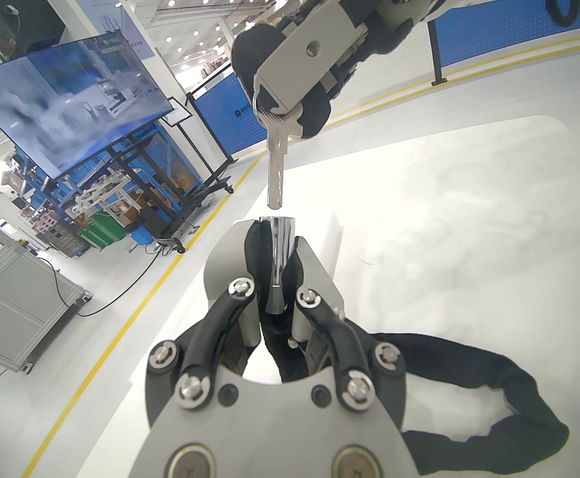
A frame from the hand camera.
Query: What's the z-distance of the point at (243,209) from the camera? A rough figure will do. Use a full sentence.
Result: The point at (243,209) lies at roughly 210 centimetres from the camera.
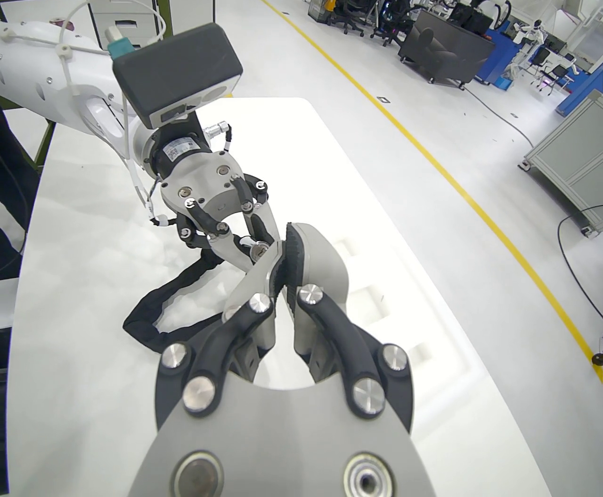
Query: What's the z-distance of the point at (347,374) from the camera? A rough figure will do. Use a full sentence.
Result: The point at (347,374) lies at roughly 7 centimetres from the camera.
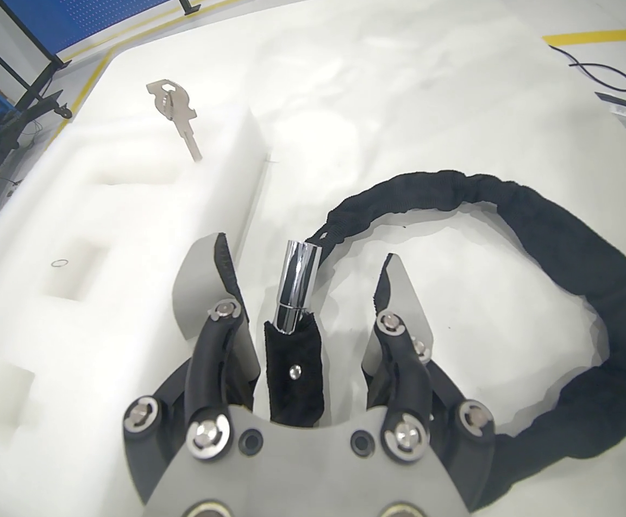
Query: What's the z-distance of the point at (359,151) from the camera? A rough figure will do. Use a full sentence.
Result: The point at (359,151) lies at roughly 22 centimetres from the camera.
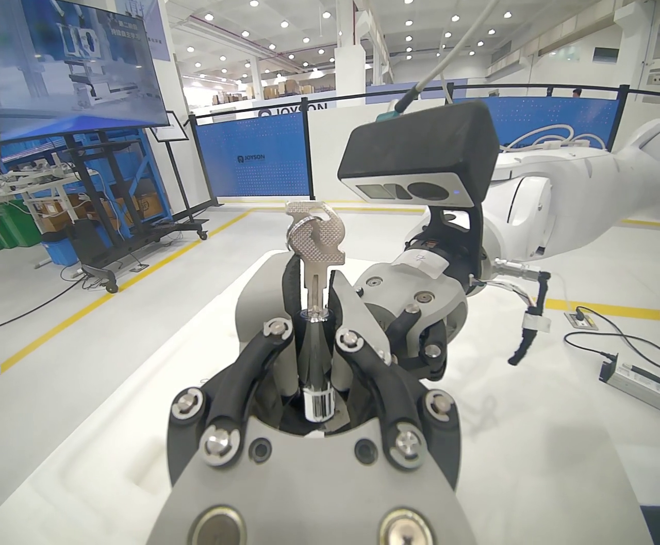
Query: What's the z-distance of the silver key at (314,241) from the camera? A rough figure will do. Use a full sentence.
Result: The silver key at (314,241) lies at roughly 12 centimetres from the camera.
